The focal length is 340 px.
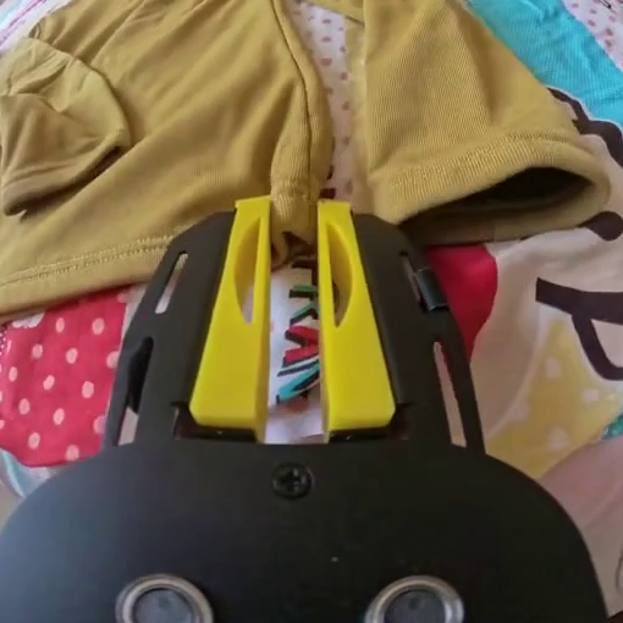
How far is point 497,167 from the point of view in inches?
4.72

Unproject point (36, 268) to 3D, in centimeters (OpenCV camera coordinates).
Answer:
(-18.3, -1.7, 18.3)

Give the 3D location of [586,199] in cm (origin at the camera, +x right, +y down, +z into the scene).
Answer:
(13.7, -4.5, 13.2)

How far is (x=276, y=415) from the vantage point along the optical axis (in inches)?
5.79

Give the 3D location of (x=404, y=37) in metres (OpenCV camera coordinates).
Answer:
(0.065, -0.171, 0.167)

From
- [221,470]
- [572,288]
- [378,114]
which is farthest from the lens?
[378,114]

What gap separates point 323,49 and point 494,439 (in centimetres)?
28.9

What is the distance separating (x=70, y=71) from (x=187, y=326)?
0.426 m

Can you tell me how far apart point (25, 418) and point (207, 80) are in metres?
0.265

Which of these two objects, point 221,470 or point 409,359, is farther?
point 409,359

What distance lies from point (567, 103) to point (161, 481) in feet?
0.965

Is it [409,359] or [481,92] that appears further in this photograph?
[481,92]

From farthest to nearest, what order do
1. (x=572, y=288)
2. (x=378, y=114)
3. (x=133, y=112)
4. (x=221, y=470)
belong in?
(x=133, y=112), (x=378, y=114), (x=572, y=288), (x=221, y=470)

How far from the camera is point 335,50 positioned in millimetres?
221

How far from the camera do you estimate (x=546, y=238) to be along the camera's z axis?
0.136 meters

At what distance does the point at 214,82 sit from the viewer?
205mm

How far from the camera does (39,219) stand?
7.92 inches

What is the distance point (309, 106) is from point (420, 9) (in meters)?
0.113

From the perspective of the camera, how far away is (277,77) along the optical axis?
0.198 metres

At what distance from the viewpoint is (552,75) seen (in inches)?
7.26

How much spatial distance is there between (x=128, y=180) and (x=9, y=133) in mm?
165

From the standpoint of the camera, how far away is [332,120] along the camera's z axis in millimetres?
197

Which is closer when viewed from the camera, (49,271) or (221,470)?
(221,470)
